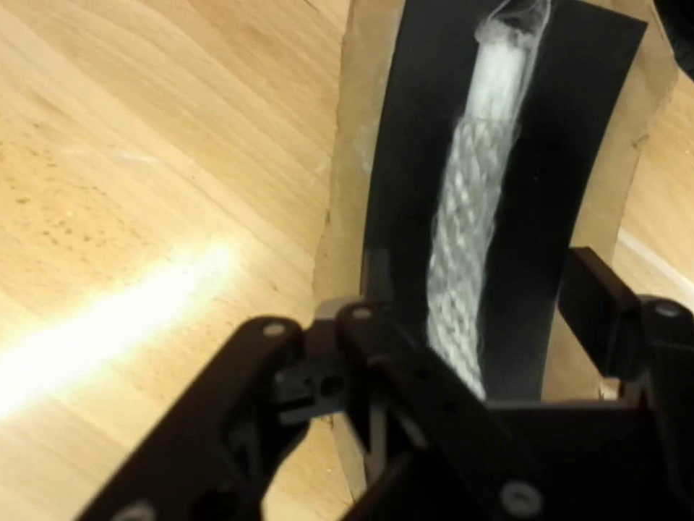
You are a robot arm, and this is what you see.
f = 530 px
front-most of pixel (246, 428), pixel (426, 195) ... Pixel (246, 428)
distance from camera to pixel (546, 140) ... 16.1 centimetres
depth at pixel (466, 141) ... 16.2 centimetres
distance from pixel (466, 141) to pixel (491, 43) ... 2.9 centimetres
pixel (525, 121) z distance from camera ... 15.9 centimetres
